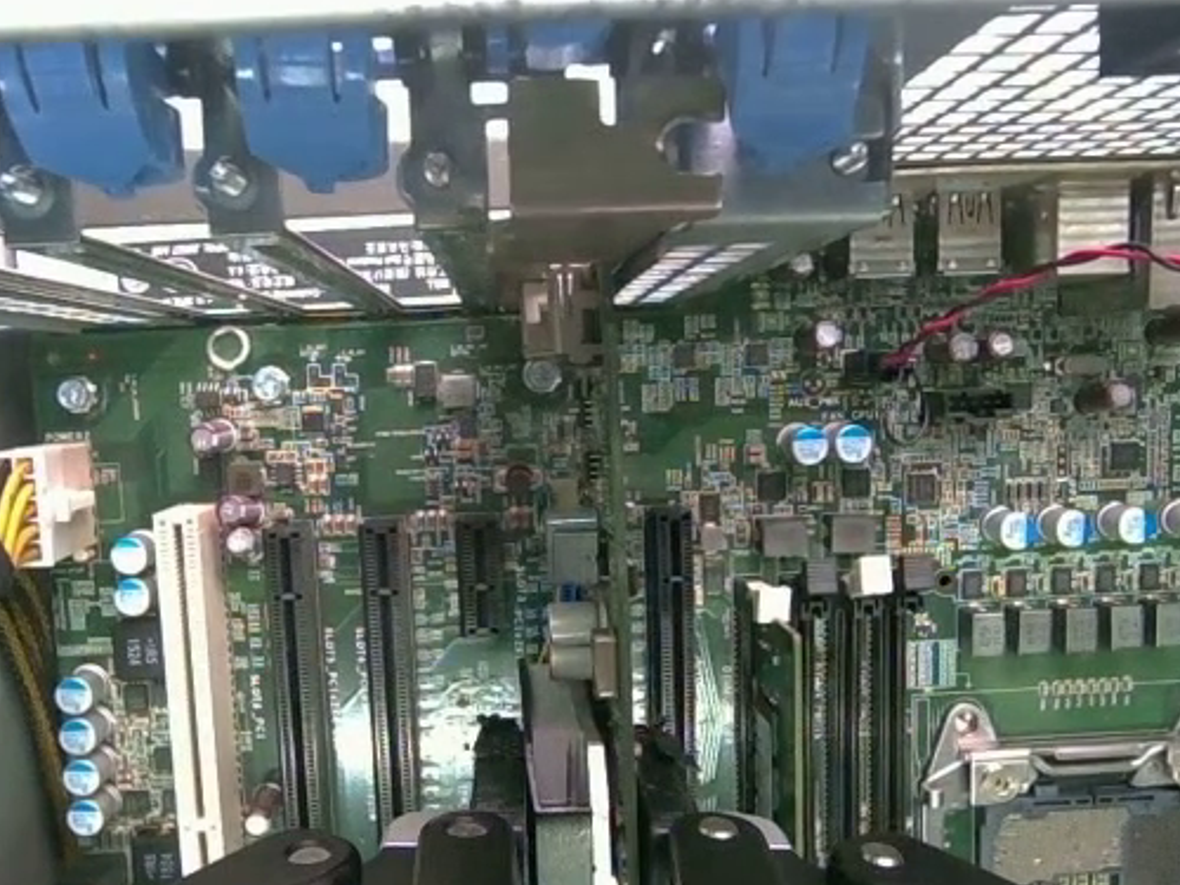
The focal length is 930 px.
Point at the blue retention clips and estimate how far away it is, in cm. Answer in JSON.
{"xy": [310, 105], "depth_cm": 7.8}
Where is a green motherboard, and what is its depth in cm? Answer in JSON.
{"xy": [1100, 435], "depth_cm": 20.5}
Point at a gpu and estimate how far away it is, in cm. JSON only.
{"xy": [569, 718], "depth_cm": 14.3}
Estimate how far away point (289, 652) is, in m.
0.20
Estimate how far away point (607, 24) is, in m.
0.08
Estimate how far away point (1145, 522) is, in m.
0.20
